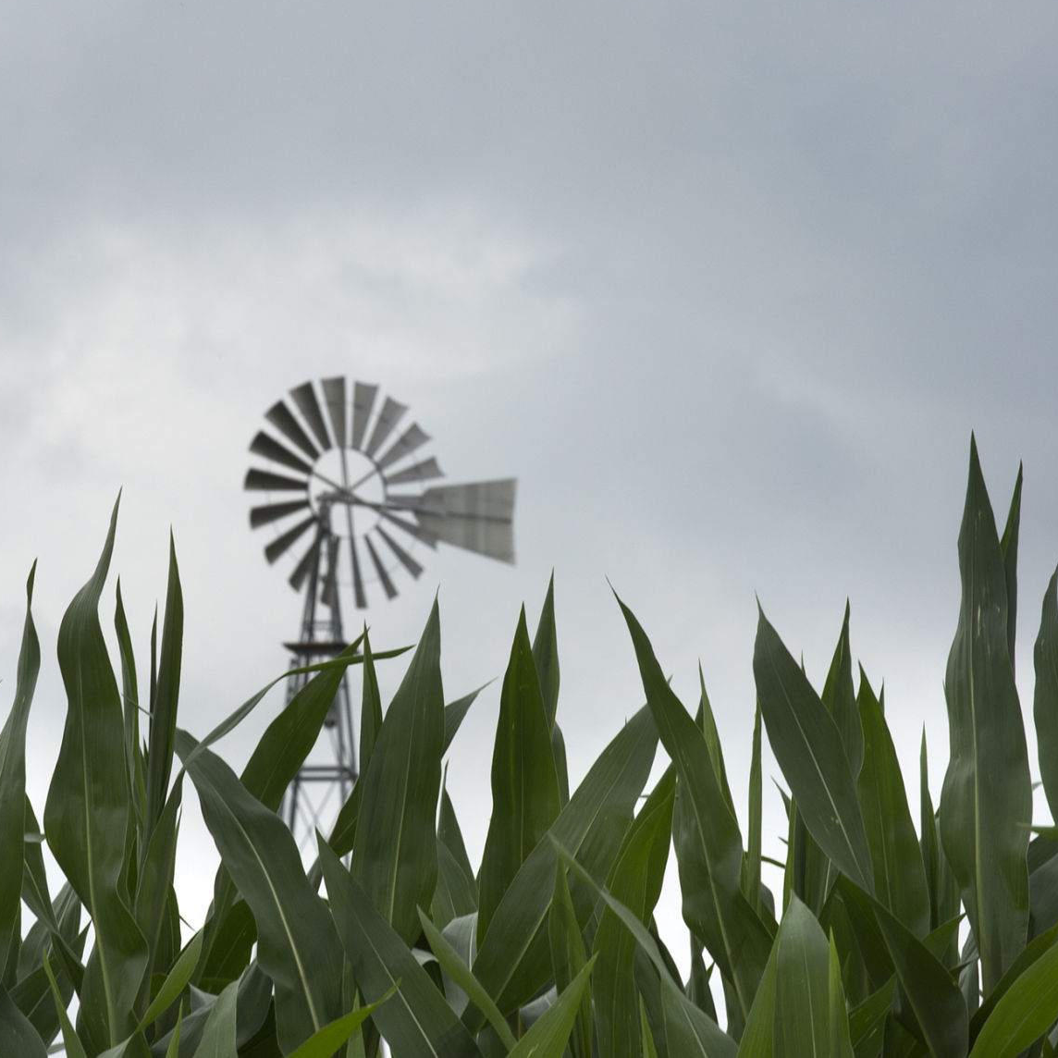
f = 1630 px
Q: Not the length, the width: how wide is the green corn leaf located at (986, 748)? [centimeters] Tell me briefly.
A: Just about 7 cm.
